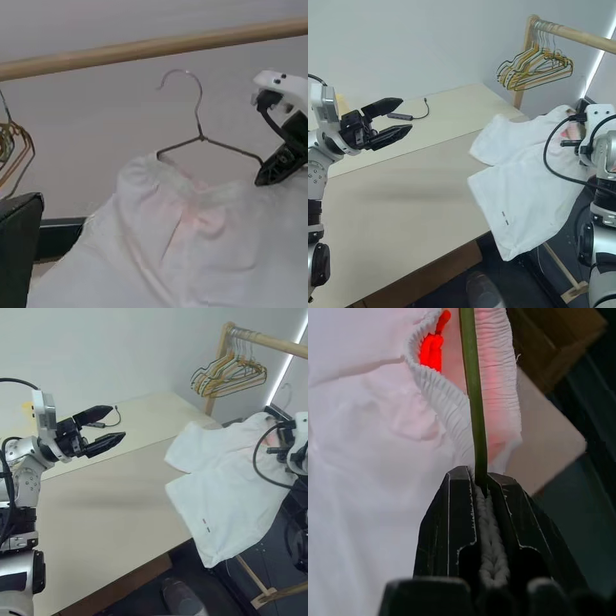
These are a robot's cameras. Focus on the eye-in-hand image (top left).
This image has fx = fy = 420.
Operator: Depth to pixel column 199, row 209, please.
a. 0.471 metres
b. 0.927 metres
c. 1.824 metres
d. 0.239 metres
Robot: a.
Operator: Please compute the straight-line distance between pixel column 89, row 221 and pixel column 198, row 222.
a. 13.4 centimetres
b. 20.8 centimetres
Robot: a.
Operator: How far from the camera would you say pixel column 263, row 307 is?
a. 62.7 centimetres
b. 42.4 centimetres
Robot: b.
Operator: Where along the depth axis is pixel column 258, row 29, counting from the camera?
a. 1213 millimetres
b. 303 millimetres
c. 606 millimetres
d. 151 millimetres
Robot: c.
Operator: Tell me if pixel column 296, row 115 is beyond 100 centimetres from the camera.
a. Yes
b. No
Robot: b.
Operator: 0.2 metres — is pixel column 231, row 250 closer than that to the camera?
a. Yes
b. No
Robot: b.
